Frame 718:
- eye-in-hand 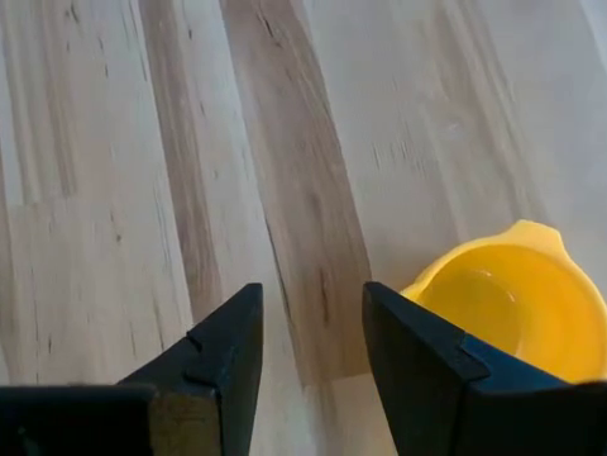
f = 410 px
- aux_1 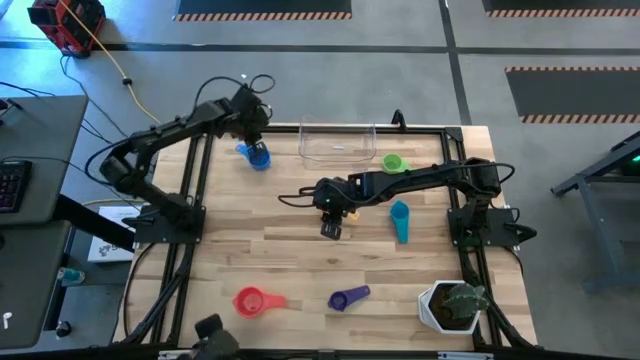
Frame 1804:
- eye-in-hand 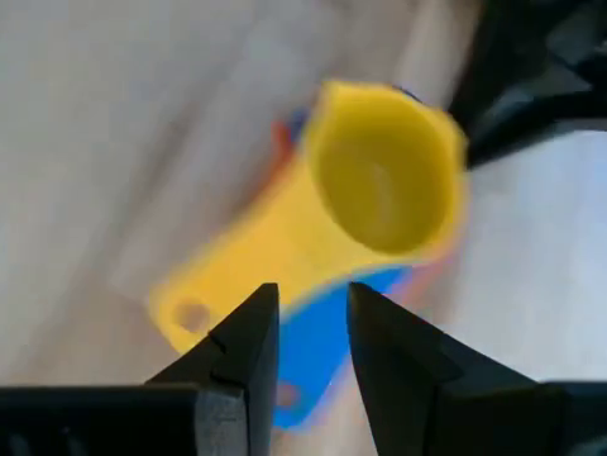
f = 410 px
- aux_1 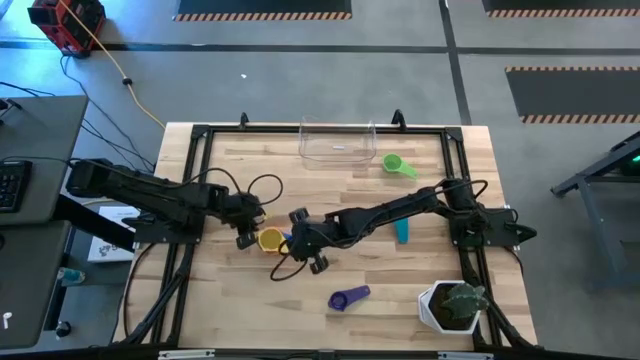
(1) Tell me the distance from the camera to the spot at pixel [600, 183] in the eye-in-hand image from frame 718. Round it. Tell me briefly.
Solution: About 8 inches.
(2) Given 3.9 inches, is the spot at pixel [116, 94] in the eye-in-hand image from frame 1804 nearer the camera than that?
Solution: no
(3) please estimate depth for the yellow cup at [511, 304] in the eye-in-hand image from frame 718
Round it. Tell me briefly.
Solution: I'd estimate 8 inches.
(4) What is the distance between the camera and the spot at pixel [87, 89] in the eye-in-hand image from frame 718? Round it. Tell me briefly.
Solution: About 8 inches from the camera.
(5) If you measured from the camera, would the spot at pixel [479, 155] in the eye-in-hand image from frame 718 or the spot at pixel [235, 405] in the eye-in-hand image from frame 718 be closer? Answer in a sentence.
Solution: That would be the spot at pixel [235, 405] in the eye-in-hand image from frame 718.
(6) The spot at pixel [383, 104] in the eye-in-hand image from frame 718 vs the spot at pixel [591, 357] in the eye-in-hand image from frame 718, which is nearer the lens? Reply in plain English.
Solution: Should be the spot at pixel [591, 357] in the eye-in-hand image from frame 718.
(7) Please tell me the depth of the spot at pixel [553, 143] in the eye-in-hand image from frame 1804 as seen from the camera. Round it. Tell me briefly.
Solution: Somewhere near 13 inches.
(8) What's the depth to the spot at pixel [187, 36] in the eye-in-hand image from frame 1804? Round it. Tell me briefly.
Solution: Somewhere near 8 inches.
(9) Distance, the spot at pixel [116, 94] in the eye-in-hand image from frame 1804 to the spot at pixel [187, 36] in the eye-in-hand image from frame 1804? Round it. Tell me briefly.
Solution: Straight line: 2 inches.
